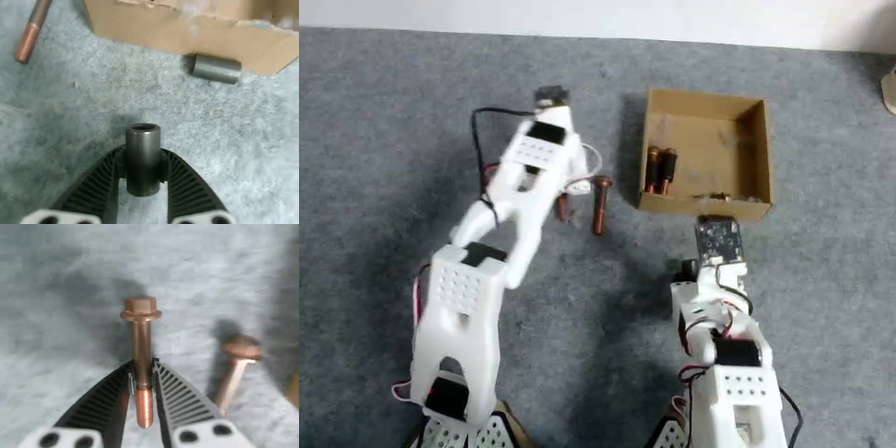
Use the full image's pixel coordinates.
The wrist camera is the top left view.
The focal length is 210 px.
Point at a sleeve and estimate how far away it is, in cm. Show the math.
Pixel: (143, 140)
Edges: (140, 123), (147, 195)
Apparent span = √((147 - 140)² + (195 - 123)²) = 72 px
Real span ≈ 3.9 cm
Depth = focal length × real span / apparent span = 210 × 3.9 / 72 = 11.4 cm
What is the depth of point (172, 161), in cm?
11.3
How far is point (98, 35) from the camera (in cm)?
17.2
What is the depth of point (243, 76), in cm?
17.3
